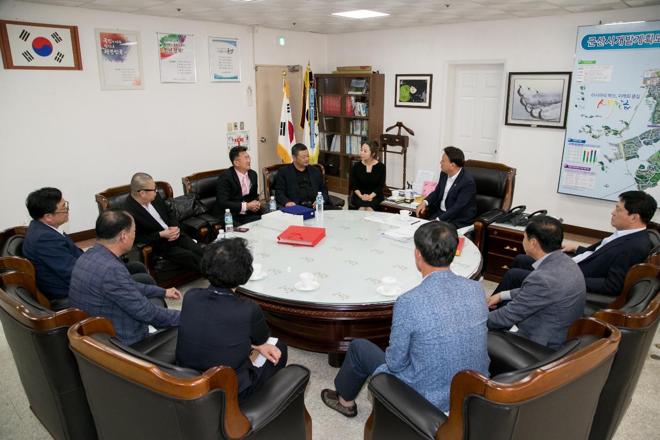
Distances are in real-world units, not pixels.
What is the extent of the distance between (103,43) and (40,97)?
0.92 m

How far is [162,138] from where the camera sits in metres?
5.96

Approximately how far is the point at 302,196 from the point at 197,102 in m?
2.35

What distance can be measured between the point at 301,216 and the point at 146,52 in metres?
3.29

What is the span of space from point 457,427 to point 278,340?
3.50ft

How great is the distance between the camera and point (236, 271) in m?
1.93

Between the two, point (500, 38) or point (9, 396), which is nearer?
point (9, 396)

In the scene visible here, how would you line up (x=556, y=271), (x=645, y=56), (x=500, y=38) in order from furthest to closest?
(x=500, y=38) → (x=645, y=56) → (x=556, y=271)

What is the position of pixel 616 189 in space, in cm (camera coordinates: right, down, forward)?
(331, -35, 529)

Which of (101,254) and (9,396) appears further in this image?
(9,396)

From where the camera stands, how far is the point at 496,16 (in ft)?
18.5

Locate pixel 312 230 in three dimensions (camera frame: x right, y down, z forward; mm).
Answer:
(-140, 85, 3617)

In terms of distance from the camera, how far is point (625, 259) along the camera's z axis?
2.73 m

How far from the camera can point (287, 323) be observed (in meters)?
2.98

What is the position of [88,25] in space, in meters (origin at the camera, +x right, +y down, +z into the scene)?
(-2.65, -2.14, 5.05)

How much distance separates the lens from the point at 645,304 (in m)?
2.03

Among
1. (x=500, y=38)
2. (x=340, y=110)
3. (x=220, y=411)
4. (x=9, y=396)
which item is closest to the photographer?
(x=220, y=411)

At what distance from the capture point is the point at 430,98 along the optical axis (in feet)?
22.2

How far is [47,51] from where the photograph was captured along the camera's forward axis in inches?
189

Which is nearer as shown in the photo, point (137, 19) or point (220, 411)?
point (220, 411)

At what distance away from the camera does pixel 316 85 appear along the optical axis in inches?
306

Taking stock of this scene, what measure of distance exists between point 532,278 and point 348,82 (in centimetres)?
576

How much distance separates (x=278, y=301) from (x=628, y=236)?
2.17 m
